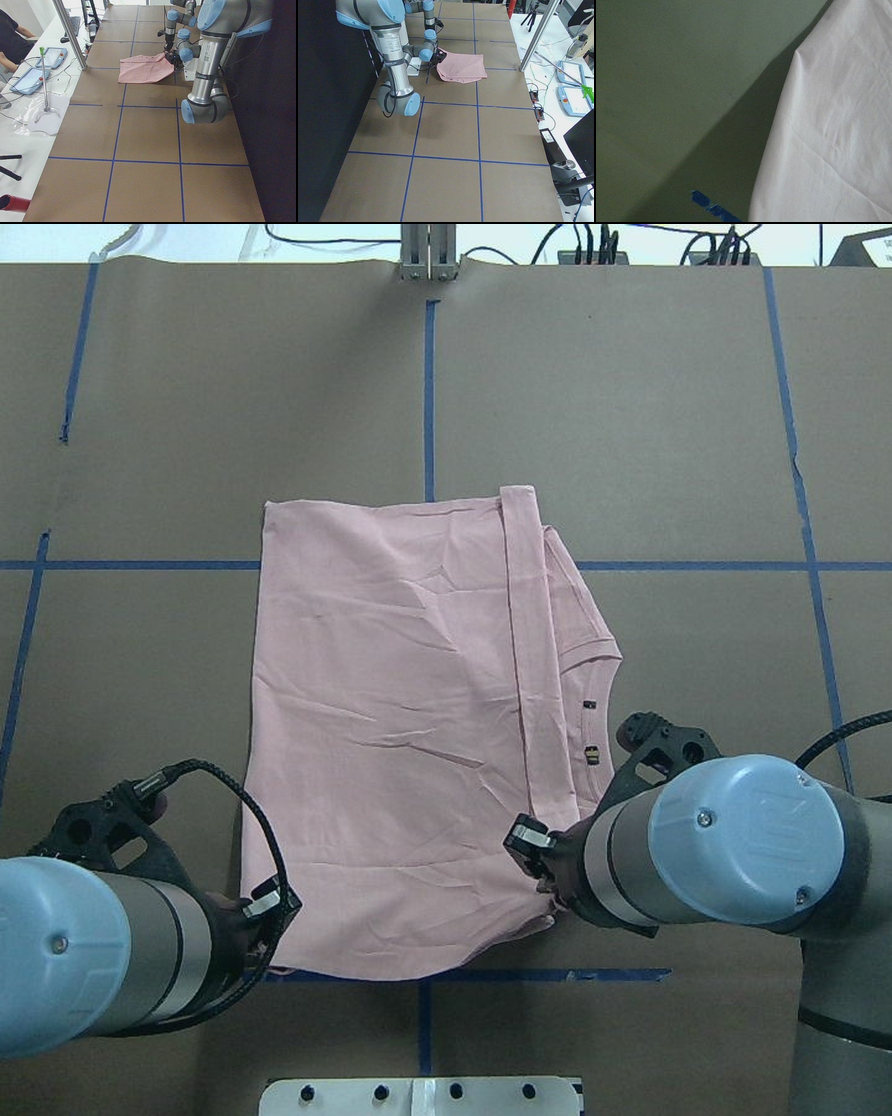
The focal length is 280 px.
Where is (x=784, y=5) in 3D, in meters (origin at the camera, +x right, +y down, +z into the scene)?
(0.037, -0.097, 0.260)

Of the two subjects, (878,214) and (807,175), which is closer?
(807,175)

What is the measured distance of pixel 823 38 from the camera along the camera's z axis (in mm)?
265

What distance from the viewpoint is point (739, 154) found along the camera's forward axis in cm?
25.7

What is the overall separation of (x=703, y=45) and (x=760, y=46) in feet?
0.167

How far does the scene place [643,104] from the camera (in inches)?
9.58

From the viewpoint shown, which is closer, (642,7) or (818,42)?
(642,7)

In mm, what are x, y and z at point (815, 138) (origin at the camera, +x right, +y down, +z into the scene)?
(66, 26, 264)

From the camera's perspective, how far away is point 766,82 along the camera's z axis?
25.9cm

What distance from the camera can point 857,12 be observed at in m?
0.270

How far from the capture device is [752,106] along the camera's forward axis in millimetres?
258

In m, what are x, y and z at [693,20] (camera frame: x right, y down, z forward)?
(-0.044, -0.080, 0.248)

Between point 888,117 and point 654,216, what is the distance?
237mm

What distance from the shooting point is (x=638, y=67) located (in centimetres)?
24.2

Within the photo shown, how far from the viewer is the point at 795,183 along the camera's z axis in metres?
0.256

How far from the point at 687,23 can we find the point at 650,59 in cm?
4.5

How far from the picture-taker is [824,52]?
0.265m

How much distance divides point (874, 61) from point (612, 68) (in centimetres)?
24.0

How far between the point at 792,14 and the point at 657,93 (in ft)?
0.468

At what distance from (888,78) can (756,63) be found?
0.130 m

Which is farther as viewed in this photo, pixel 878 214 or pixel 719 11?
pixel 878 214
